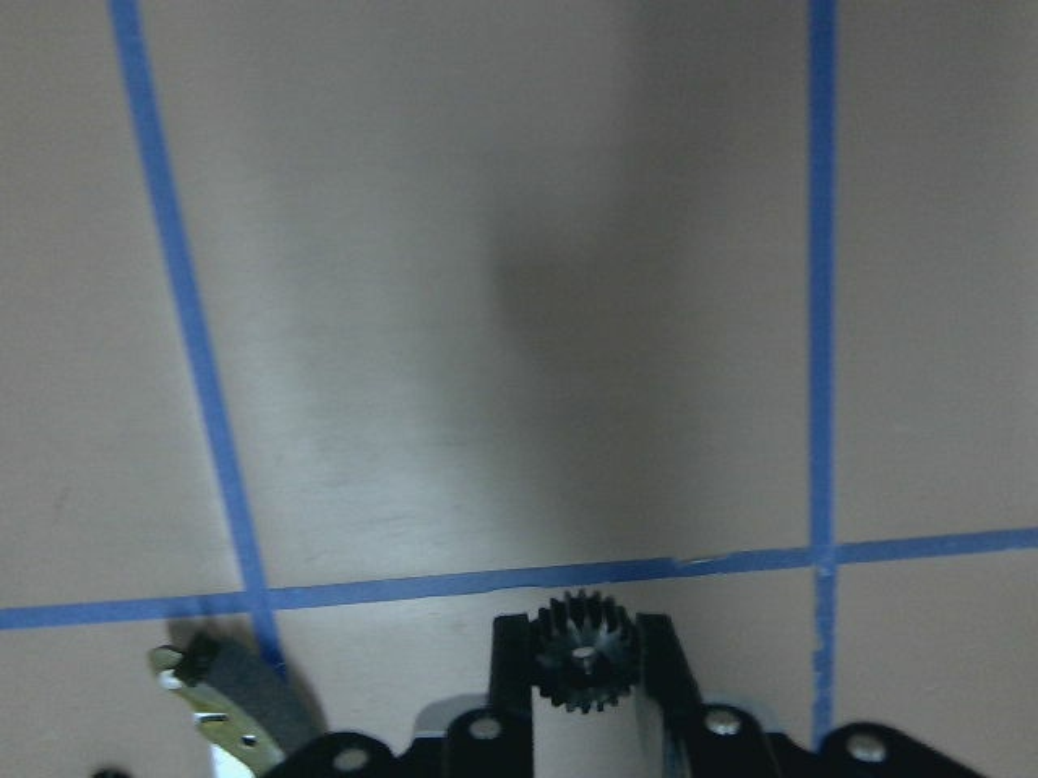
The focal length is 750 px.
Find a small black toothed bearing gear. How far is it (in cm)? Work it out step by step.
Pixel: (586, 636)
Endpoints: (583, 592), (587, 710)
Span in pixels = sqrt((587 - 583)**2 + (710 - 592)**2) = 118 px
Real span ~ 2.3 cm
Depth = focal length * real span / span in pixels = 750 * 2.3 / 118 = 14.6 cm
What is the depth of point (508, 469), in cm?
29.9
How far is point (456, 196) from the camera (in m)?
0.268
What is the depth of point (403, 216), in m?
0.269
